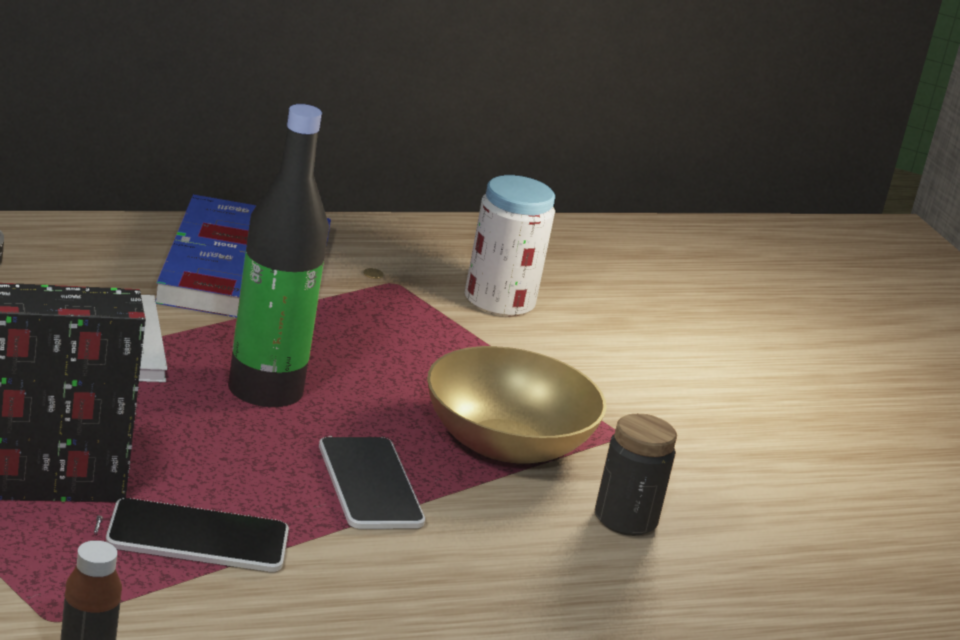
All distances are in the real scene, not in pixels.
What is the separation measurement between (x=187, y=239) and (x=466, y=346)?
33.4 cm

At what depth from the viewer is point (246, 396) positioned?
2.084m

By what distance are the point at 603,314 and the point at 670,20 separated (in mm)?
475

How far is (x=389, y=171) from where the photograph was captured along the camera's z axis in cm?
264.1

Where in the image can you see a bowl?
[514,403]

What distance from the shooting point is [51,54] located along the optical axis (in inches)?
95.01

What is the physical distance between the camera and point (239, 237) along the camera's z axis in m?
2.357

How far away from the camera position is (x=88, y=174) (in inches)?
98.47

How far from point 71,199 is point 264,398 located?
0.554 m

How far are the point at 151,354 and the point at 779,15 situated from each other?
1039mm

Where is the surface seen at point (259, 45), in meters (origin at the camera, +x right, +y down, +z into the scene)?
(-0.260, -0.324, 2.497)

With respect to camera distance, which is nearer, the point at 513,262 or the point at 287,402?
the point at 287,402

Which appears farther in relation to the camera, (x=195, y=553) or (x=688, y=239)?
(x=688, y=239)

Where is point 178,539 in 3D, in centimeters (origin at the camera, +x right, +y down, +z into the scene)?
(-26.2, 19.1, 183.9)

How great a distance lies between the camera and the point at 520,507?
78.74 inches

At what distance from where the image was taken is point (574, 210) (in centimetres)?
276.6

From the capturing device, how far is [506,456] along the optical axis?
2.028 meters

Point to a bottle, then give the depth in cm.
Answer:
[281, 275], 201.9 cm

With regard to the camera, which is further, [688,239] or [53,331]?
[688,239]
